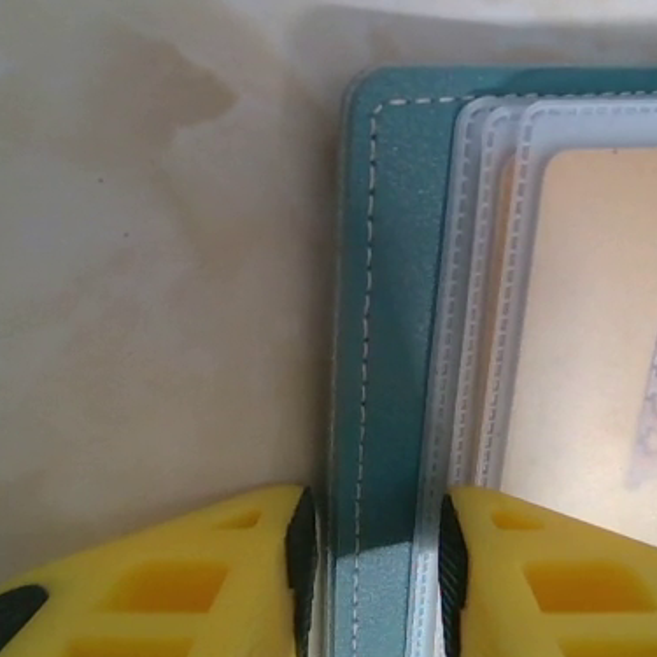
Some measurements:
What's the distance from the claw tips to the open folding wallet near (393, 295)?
3.3 cm.

